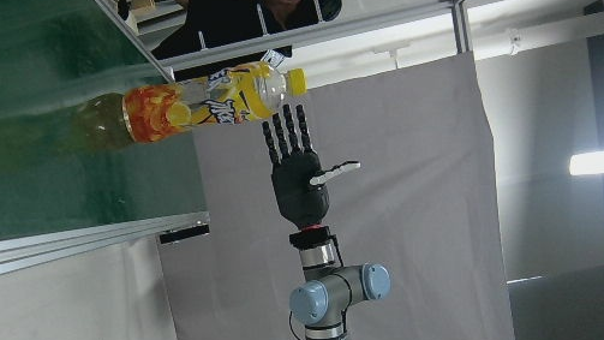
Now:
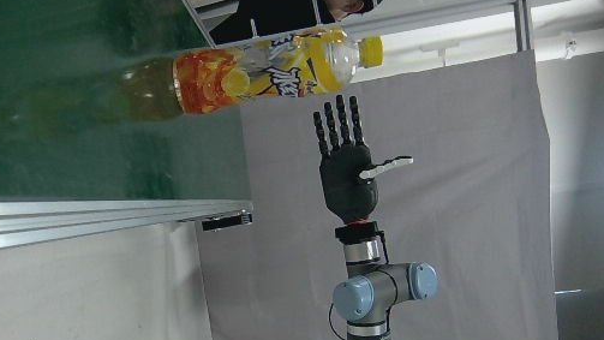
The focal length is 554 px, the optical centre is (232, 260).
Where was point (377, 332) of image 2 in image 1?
[334, 334]
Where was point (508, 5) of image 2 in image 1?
[446, 9]
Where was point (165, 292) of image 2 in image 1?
[125, 307]
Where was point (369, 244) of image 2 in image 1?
[323, 248]
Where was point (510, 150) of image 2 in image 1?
[456, 149]
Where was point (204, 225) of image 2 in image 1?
[162, 238]
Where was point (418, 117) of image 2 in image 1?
[366, 120]
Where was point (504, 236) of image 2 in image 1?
[456, 231]
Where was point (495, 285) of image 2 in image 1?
[450, 279]
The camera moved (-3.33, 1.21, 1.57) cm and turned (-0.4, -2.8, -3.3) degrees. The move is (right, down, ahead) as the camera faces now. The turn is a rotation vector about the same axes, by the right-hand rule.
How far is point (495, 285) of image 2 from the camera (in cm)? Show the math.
In image 1: (450, 279)
Lens distortion: small
Corrected for the turn = (450, 279) rotated by (0.4, 2.8, 3.3) degrees = (480, 289)
Disparity in x = 480 - 495 = -15 px
Pixels from centre = 480 - 232 = 248 px
Depth = (focal length * move right - pixels from centre * move ahead) / disparity = (554 * (-3.33) - 248 * 1.57) / (-15) = (-1844.82 - 389.36) / (-15) = -2234.18 / (-15) = 148.9 cm
